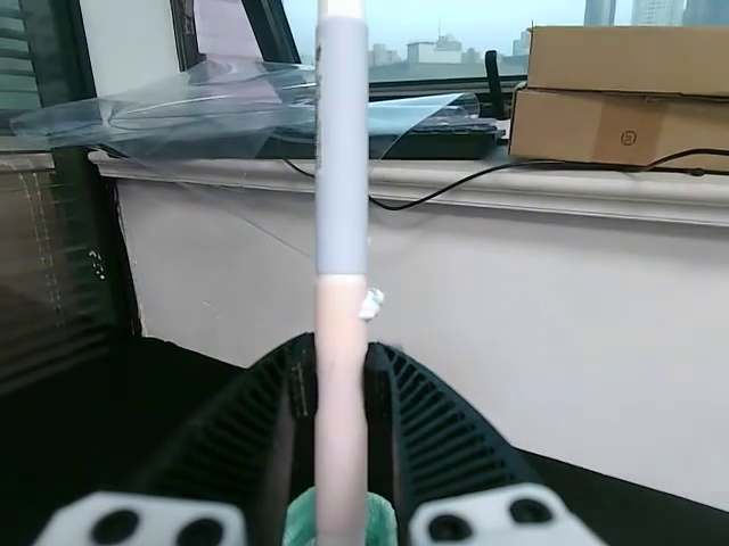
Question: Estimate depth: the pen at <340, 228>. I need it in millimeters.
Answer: 134mm

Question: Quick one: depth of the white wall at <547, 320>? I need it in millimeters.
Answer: 477mm

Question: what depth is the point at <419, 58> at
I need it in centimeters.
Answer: 72.4cm

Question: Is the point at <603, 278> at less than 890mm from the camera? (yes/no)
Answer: Yes

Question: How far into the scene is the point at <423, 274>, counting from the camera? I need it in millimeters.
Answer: 530mm

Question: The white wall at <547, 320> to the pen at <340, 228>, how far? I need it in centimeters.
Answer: 39.1cm

